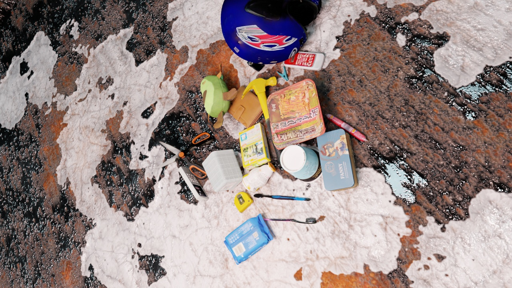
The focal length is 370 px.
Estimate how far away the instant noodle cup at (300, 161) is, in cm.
106.5
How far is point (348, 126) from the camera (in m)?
1.064
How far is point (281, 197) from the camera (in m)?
1.124
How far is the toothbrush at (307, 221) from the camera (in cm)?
110.6
